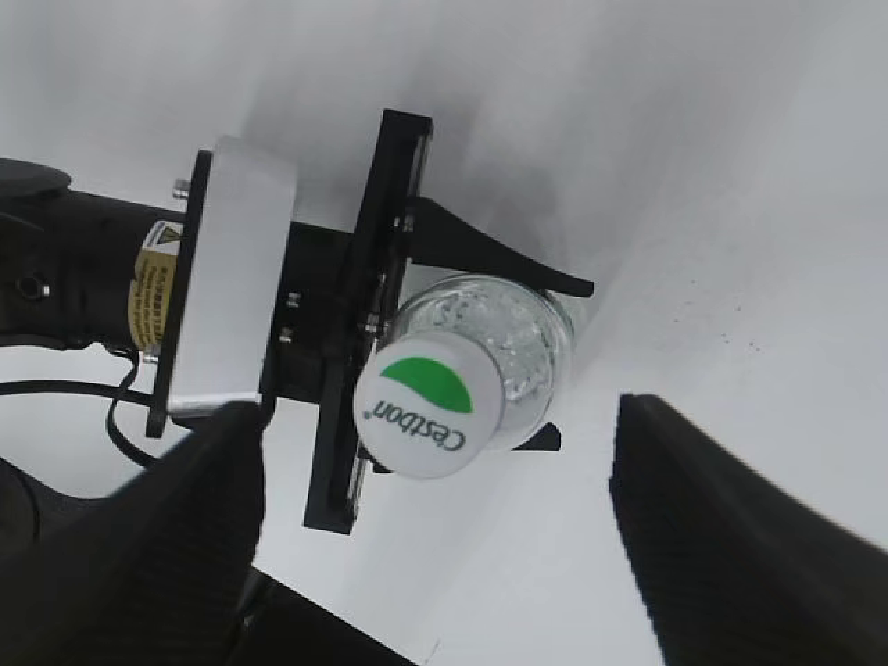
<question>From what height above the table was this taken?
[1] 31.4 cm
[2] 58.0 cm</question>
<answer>[1]</answer>
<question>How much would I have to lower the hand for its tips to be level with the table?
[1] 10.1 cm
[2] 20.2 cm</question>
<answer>[2]</answer>
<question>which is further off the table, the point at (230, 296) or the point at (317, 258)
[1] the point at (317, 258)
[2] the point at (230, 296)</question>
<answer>[2]</answer>
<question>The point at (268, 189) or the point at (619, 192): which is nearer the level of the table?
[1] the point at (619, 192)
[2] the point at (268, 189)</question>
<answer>[1]</answer>
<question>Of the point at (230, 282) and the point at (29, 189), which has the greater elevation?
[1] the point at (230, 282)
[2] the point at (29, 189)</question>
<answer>[1]</answer>
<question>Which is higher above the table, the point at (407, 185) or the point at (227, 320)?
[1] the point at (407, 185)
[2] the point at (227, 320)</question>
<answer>[2]</answer>
